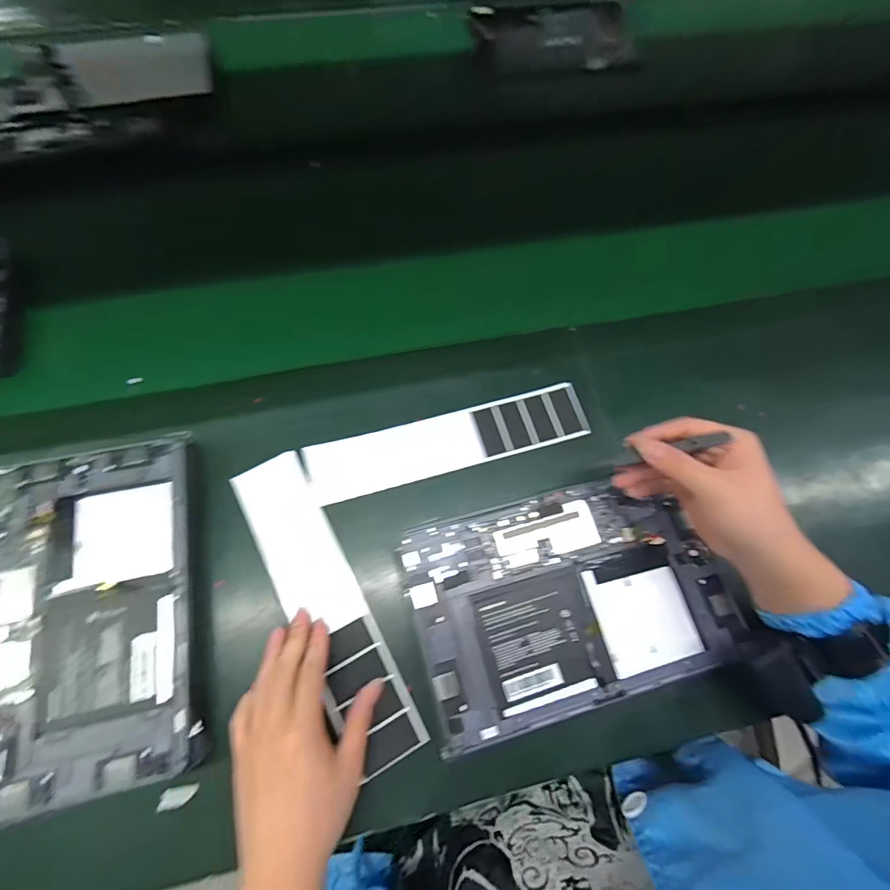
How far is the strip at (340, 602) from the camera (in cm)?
37.5
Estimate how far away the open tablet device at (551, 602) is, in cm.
36.7
